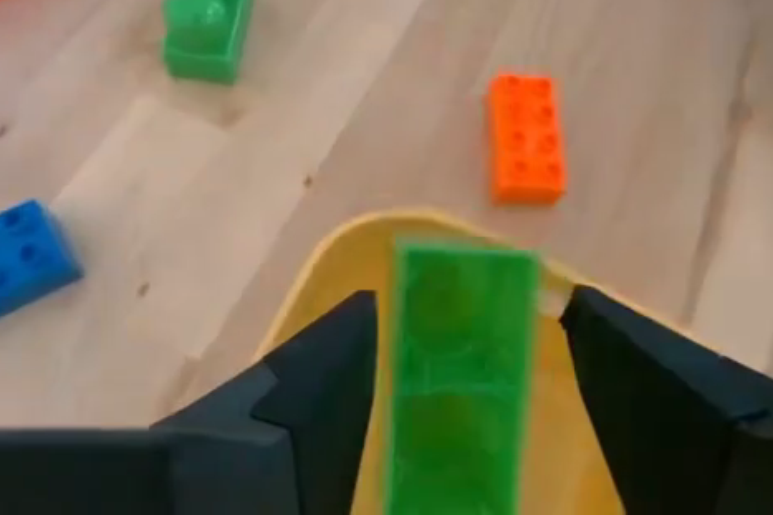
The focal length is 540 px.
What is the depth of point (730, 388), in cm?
6.3
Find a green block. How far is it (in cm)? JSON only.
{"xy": [207, 9], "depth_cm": 23.9}
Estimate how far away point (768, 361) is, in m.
0.251
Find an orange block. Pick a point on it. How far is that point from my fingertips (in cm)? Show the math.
Where the fingertips would meet: at (472, 316), depth ≈ 11.0 cm
Orange block: at (523, 108), depth ≈ 26.3 cm
Forward = object depth − fingertip depth = 26.3 − 11.0 = 15.3 cm
Right of the fingertips ≈ 3.9 cm
Down from the fingertips ≈ -7.5 cm
Straight-line distance = √(forward² + right² + down²) = √(15.3² + 3.9² + (-7.5)²) = 17.5 cm
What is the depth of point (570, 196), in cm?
26.8
